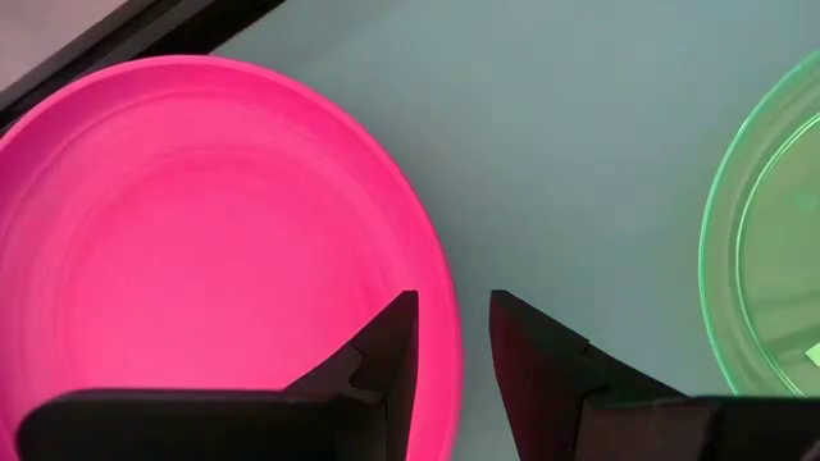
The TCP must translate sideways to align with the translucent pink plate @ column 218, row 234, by 0.084 m to the left.
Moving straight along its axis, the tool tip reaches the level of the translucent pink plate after 0.049 m.
